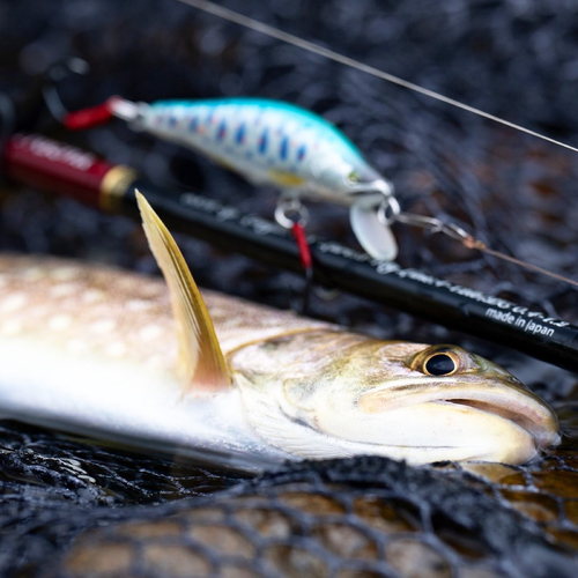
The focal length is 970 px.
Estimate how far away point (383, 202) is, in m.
0.166
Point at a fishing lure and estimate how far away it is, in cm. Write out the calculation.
Pixel: (273, 155)
Edges: (72, 113), (398, 208)
Size in the image = √((398 − 72)² + (208 − 113)²) = 340 px
Real size ≈ 6.0 cm
Depth = focal length × real size ÷ size in the image = 970 × 6.0 ÷ 340 = 17.1 cm
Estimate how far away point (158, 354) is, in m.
0.169
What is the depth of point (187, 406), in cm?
16.0
